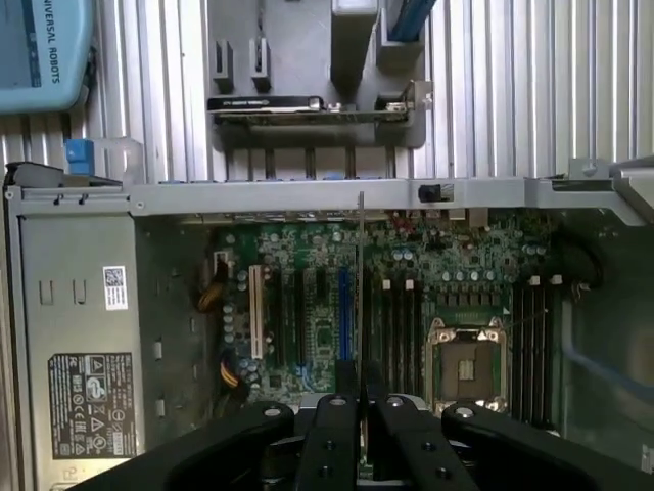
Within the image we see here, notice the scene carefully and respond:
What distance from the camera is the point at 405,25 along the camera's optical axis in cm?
32.5

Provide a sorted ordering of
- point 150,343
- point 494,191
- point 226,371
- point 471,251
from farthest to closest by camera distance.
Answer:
1. point 471,251
2. point 226,371
3. point 150,343
4. point 494,191

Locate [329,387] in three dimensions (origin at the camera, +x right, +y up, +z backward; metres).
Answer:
(0.003, -0.131, -0.384)

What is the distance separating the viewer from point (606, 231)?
0.315 meters

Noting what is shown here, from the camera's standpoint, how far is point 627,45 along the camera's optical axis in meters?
0.388

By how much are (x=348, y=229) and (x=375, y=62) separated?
16.3 cm

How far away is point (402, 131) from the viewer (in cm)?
38.9

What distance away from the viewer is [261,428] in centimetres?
9.3

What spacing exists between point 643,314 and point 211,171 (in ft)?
1.233

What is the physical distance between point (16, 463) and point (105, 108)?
12.20 inches

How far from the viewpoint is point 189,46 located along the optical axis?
1.281 feet

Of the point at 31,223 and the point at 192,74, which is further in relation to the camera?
the point at 192,74

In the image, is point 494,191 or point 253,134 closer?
point 494,191

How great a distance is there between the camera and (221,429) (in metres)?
0.091

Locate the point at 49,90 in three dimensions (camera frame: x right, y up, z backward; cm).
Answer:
(-24.6, 14.2, -35.4)

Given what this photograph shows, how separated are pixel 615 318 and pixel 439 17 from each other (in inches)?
12.29

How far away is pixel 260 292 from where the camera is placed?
366mm

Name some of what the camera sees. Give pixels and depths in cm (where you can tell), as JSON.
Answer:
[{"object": "processor socket", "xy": [467, 362], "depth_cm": 38.0}, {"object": "ram", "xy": [360, 287]}, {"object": "green motherboard", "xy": [450, 277], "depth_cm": 37.0}]
